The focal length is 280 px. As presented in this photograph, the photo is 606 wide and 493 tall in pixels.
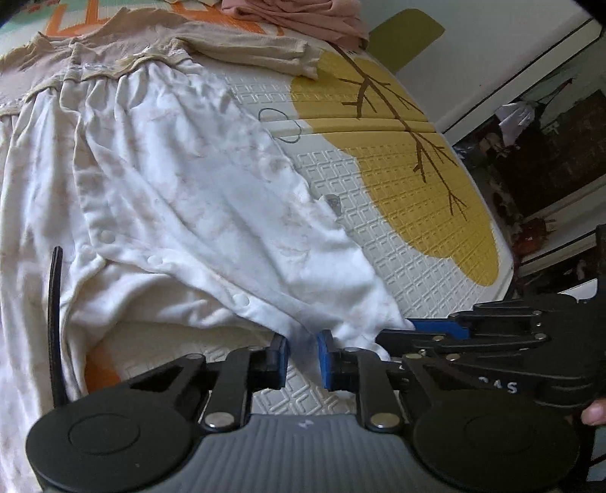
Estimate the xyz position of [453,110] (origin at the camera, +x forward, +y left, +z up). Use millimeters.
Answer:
(1284, -857, 899)

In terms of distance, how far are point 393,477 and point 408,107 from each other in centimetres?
50.4

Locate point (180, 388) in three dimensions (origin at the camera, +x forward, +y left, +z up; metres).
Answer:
(0.069, 0.035, -0.034)

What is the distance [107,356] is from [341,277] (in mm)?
162

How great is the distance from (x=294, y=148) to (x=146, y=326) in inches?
7.61

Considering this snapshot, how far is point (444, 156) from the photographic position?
398mm

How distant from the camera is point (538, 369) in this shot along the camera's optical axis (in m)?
0.091

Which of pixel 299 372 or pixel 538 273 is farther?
pixel 538 273

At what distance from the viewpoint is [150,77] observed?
0.604ft

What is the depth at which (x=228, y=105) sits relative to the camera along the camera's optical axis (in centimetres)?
21.4

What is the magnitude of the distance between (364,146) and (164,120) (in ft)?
0.694

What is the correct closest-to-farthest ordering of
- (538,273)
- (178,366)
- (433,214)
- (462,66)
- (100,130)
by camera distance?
(178,366), (100,130), (433,214), (462,66), (538,273)

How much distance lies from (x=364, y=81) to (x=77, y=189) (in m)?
0.412

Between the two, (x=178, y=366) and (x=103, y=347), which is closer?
(x=178, y=366)

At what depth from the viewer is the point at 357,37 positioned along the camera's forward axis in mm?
397

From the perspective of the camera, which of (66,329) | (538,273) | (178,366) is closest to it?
(178,366)

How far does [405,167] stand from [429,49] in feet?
4.567

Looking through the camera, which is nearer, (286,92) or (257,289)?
(257,289)

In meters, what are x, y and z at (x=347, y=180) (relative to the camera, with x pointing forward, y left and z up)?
(0.261, -0.040, 0.083)

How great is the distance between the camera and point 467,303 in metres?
0.288

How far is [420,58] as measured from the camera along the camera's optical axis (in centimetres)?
113.4

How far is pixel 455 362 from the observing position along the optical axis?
132mm

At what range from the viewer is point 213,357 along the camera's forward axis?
0.157 m
